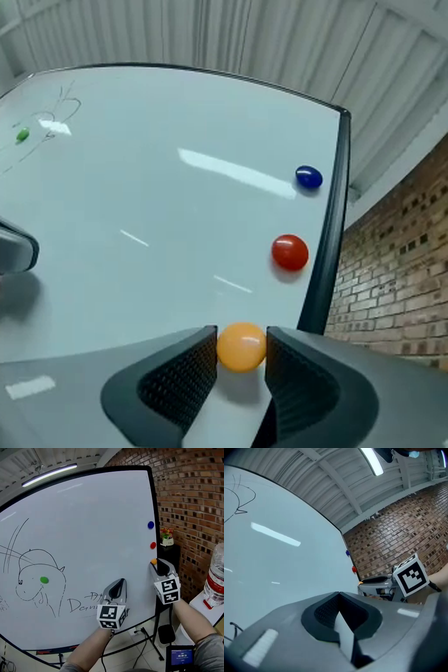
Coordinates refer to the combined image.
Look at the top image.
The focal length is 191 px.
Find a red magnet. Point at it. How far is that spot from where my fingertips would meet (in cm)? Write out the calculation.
Where the fingertips would meet: at (232, 326), depth ≈ 10.7 cm
Red magnet: at (290, 251), depth ≈ 14.2 cm
Forward = object depth − fingertip depth = 14.2 − 10.7 = 3.5 cm
Right of the fingertips ≈ 4.1 cm
Down from the fingertips ≈ -4.1 cm
Straight-line distance = √(forward² + right² + down²) = √(3.5² + 4.1² + (-4.1)²) = 6.8 cm
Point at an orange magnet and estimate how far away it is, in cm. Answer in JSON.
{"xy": [241, 346], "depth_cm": 11.0}
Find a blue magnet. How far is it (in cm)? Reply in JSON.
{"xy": [309, 178], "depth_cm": 18.6}
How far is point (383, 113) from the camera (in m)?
1.075
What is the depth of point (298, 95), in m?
0.308
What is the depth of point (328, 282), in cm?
14.3
